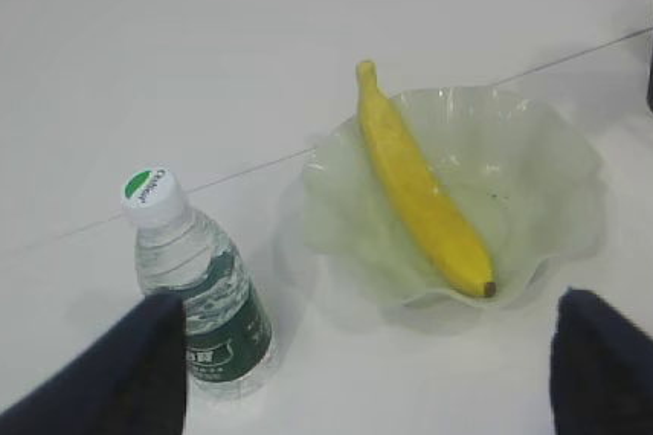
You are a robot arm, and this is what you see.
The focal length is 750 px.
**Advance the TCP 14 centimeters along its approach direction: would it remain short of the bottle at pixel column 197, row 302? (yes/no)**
Yes

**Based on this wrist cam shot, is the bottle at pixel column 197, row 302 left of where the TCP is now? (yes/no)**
Yes

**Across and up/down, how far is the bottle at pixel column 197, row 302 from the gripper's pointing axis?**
Left: 9.2 centimeters, down: 16.0 centimeters

